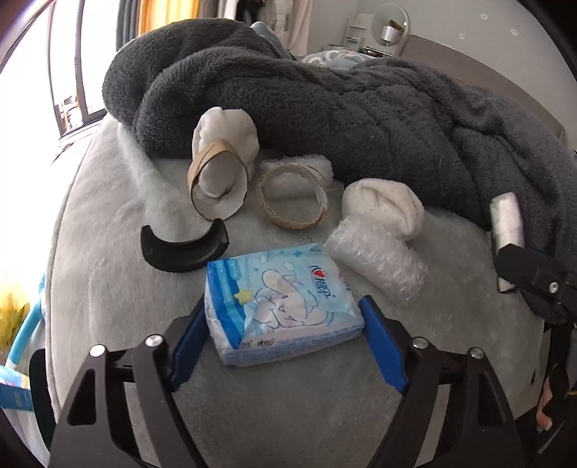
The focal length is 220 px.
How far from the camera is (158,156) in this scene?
0.644 ft

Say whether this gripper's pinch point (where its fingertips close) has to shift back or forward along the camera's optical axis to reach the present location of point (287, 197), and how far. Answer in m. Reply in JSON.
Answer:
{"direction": "forward", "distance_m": 0.047}

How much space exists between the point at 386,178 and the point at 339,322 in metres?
0.177

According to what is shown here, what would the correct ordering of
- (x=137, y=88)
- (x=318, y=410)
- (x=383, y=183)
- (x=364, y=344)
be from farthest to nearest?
(x=137, y=88) → (x=383, y=183) → (x=364, y=344) → (x=318, y=410)

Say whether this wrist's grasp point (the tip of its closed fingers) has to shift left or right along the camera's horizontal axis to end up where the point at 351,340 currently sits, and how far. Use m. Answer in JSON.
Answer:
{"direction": "right", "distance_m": 0.034}

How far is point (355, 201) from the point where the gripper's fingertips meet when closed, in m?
0.085

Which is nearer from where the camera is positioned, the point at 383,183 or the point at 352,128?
the point at 383,183

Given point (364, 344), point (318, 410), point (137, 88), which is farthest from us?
point (137, 88)

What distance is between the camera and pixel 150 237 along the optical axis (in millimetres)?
106

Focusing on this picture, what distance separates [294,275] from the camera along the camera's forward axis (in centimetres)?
10.9

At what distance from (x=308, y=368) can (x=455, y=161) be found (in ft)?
0.896

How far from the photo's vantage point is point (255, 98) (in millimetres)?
159

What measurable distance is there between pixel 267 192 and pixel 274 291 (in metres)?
0.087

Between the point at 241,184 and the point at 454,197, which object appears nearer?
the point at 241,184

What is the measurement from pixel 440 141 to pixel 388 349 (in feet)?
0.827

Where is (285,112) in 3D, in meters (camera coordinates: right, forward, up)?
(-0.001, 0.170, 0.110)

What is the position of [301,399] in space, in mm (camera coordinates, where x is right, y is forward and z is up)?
(7, 81, -73)

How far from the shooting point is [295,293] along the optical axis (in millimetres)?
101

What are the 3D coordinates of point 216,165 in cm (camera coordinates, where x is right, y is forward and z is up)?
(-4.7, 13.7, 4.9)

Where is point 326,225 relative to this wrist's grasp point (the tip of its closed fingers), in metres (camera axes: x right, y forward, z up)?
(0.031, 0.039, 0.045)

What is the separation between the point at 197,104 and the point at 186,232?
4.92 inches

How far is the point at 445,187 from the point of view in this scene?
0.683 feet

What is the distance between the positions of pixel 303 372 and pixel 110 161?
0.947 feet

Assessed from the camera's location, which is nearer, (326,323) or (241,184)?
(326,323)

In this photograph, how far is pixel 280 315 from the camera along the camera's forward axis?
0.092 m

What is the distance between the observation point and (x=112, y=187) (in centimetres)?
16.1

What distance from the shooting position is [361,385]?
0.290 feet
